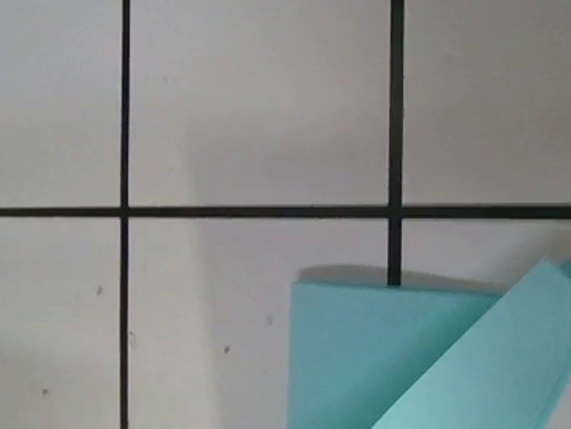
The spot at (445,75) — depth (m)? 0.161
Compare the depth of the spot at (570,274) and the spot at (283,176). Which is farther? spot at (283,176)
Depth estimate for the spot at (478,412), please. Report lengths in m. 0.152
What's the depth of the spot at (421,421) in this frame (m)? 0.158
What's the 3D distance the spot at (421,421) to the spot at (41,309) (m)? 0.154
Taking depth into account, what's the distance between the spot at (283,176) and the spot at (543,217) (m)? 0.074
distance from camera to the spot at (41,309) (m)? 0.241
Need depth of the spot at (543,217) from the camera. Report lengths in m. 0.148
